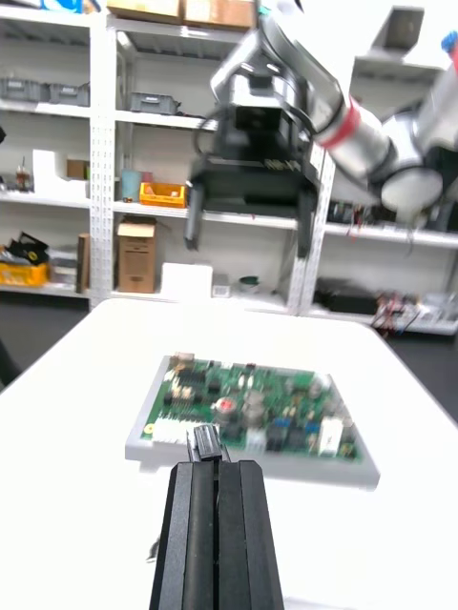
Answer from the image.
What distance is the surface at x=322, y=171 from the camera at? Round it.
The camera is 213 centimeters from the surface at x=322, y=171.
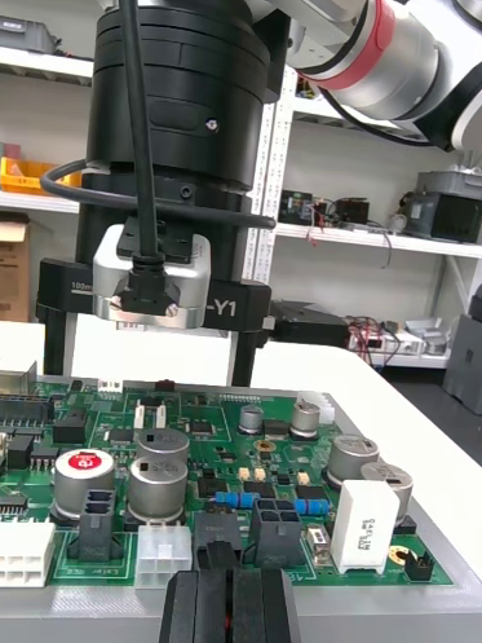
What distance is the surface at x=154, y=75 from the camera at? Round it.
The camera is 24 centimeters from the surface at x=154, y=75.
